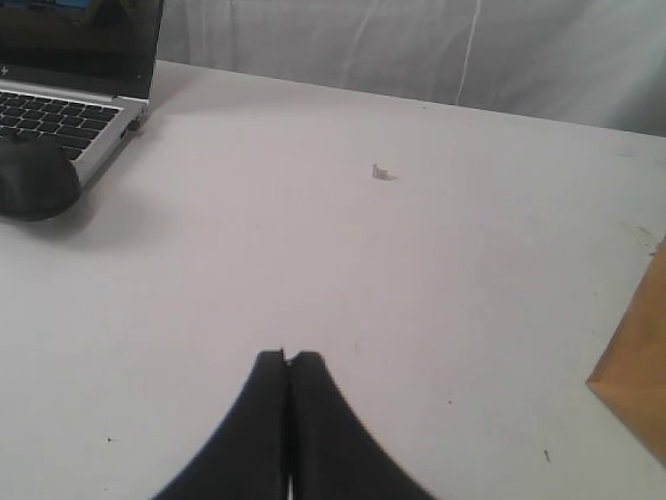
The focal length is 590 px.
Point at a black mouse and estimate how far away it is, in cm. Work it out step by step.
Position in the image: (29, 180)
Edges: (21, 139), (33, 221)
Apparent size = √((33 - 21)² + (221 - 139)²) = 83 px
True size ≈ 5.9 cm
Distance = focal length · true size / apparent size = 590 · 5.9 / 83 = 41.9 cm
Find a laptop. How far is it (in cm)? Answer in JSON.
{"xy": [26, 56], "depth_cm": 57.7}
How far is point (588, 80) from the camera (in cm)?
69.8
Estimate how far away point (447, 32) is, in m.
0.714
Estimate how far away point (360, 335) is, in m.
0.373
